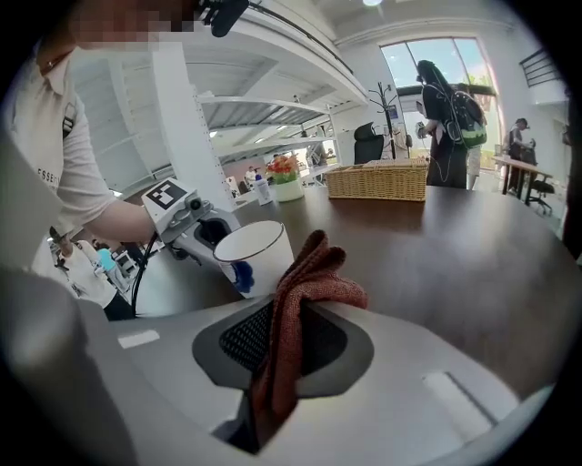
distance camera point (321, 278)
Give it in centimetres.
The camera is 9.5 cm from point (321, 278).

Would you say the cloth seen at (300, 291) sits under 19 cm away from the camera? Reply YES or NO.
YES

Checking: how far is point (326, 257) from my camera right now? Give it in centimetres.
9.9 cm or so.

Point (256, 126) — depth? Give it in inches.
61.9 in.

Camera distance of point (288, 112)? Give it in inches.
55.7 in from the camera.

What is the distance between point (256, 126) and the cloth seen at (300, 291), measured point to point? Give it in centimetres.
Estimated: 210.8 cm.

